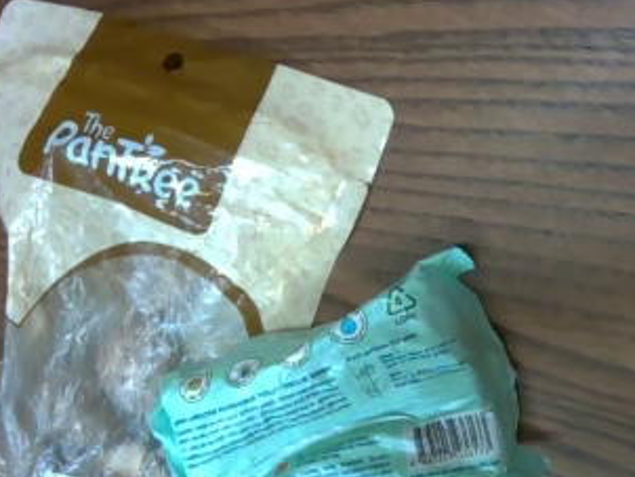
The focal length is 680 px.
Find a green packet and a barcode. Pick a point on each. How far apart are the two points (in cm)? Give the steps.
Green packet: at (360, 404), depth ≈ 21.8 cm
Barcode: at (459, 438), depth ≈ 21.2 cm
Difference in the image plane ≈ 3.2 cm
Depth difference = 21.8 − 21.2 = 0.6 cm
Straight-line distance = √(difference in the image plane² + depth difference²) = √(3.2² + 0.6²) = 3.3 cm
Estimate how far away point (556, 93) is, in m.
0.206
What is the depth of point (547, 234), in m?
0.214
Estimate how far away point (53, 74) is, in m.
0.236
